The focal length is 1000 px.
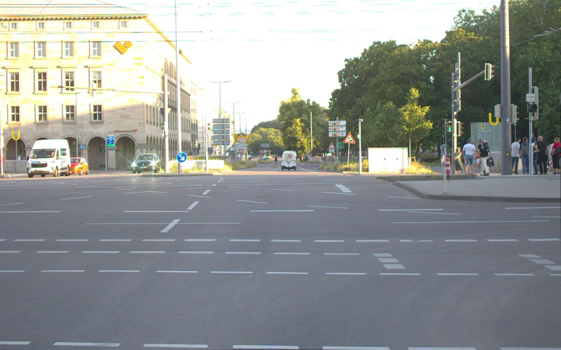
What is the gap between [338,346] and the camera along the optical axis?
26.3 feet

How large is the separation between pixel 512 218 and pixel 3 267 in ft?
36.8

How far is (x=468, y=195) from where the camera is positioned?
25.7 meters

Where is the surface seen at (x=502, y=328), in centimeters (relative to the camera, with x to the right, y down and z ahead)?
(201, 140, 899)

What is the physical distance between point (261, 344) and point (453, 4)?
98.8ft

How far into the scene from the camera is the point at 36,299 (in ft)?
33.7

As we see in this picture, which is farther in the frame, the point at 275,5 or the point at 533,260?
the point at 275,5

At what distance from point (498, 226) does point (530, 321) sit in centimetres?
961

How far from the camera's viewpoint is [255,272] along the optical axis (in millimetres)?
12386

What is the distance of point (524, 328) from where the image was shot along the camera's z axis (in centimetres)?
894

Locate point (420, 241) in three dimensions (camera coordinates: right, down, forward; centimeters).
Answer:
(233, 114, 1640)

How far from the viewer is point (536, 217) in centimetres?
2046

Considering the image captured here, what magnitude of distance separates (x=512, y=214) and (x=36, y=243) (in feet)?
33.5

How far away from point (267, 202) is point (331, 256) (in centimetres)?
1172

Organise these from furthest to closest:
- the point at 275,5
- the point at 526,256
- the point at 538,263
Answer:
the point at 275,5, the point at 526,256, the point at 538,263

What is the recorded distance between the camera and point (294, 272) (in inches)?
492

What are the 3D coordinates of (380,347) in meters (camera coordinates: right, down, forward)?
(0.82, 1.41, 8.04)

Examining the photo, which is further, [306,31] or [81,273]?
[306,31]

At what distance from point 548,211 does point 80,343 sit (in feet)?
51.7

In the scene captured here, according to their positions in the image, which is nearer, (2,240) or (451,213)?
(2,240)

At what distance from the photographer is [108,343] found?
318 inches

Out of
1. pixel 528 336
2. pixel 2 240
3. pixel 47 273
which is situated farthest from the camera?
pixel 2 240

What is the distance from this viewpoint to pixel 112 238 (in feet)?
54.6
